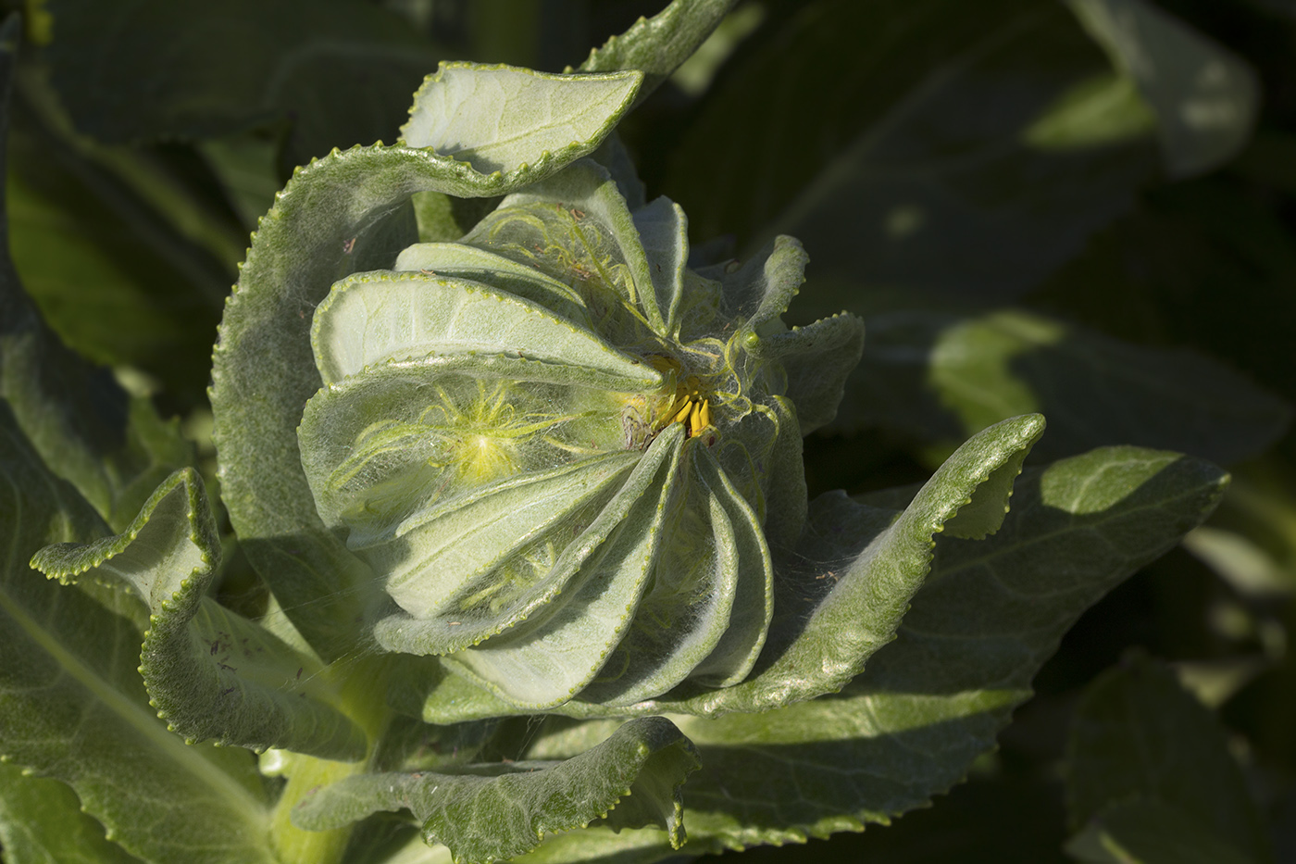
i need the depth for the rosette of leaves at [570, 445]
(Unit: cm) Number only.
22.5
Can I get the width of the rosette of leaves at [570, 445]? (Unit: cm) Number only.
6.4
